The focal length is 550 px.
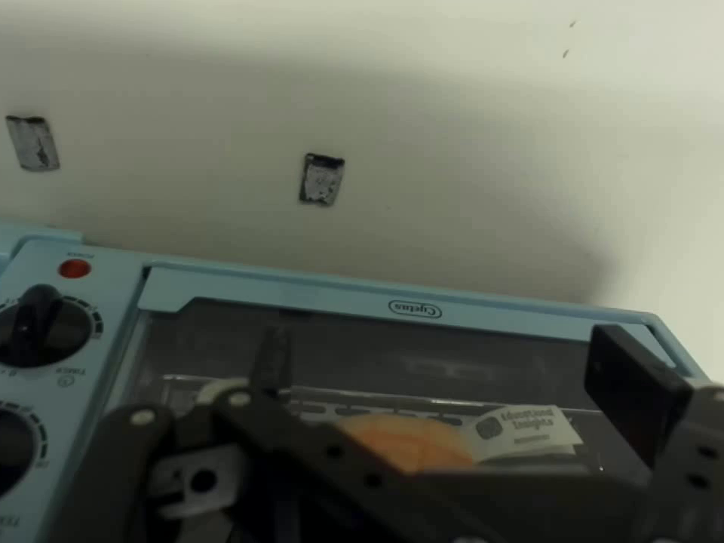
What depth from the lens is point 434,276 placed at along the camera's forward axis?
1.067 ft

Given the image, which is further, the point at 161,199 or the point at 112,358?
the point at 161,199

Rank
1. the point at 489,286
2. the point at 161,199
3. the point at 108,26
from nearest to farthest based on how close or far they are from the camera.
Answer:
the point at 108,26 < the point at 161,199 < the point at 489,286

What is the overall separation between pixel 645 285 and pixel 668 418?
0.234m

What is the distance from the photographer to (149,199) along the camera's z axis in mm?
280

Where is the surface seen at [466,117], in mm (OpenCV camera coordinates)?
(50, -74, 268)

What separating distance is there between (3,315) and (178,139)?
11.0 cm

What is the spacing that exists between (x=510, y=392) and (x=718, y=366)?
0.210 metres

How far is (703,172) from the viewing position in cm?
29.6

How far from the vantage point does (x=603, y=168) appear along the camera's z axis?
0.954ft

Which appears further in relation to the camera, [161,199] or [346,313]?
[161,199]

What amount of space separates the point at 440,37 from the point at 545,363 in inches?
6.08

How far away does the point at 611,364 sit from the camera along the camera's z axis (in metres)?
0.149

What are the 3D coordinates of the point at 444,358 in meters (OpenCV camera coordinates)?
(0.037, 0.039, 0.252)

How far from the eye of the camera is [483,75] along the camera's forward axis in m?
0.257

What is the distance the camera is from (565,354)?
0.267m

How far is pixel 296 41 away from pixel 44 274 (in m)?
0.148

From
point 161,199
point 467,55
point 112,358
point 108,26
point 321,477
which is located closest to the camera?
point 321,477

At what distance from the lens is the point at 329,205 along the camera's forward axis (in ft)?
0.957

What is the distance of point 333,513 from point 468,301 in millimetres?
206

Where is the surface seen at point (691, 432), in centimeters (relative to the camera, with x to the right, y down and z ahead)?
(5.8, 2.8, 10.1)

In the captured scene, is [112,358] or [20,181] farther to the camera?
[20,181]

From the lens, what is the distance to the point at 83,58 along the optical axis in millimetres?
234
